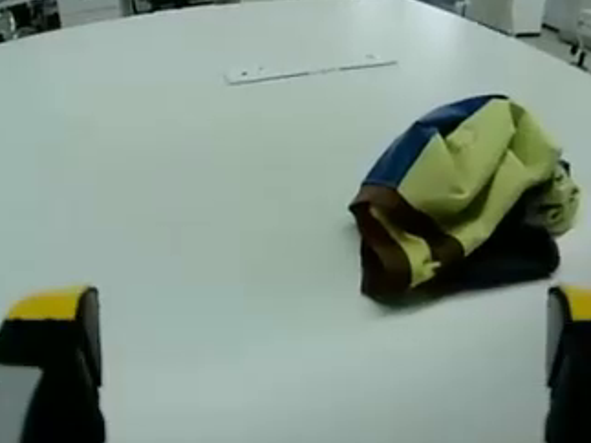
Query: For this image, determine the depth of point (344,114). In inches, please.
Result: That's 18.8 in.
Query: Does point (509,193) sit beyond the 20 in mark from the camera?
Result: No.
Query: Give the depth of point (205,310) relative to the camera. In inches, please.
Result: I'd estimate 10.4 in.
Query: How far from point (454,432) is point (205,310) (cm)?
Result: Close to 18.0 cm.
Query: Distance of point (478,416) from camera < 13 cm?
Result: No.
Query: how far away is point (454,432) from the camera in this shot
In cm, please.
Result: Close to 19.2 cm.
